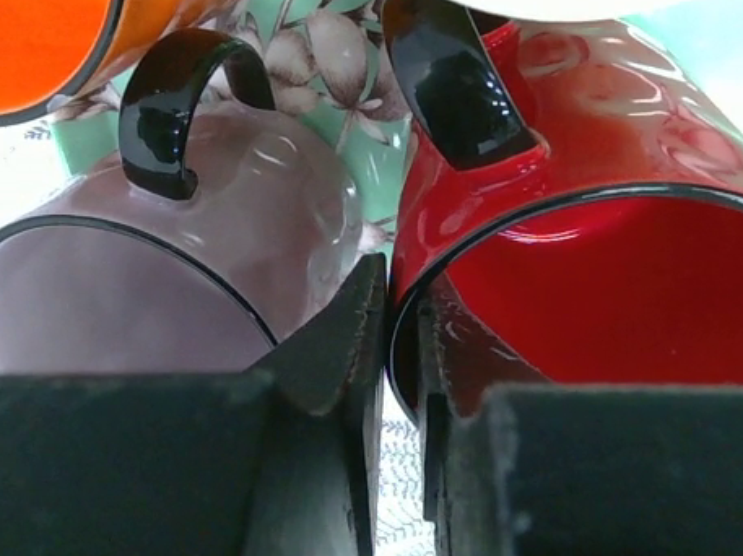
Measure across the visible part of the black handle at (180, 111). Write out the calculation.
True size ≈ 4.1 cm
Edge pixels: (124, 170), (246, 44)
Size in pixels = sqrt((246 - 124)^2 + (170 - 44)^2) = 175 px
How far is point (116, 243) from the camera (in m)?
0.206
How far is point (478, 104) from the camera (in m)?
0.108
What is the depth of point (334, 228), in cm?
19.2
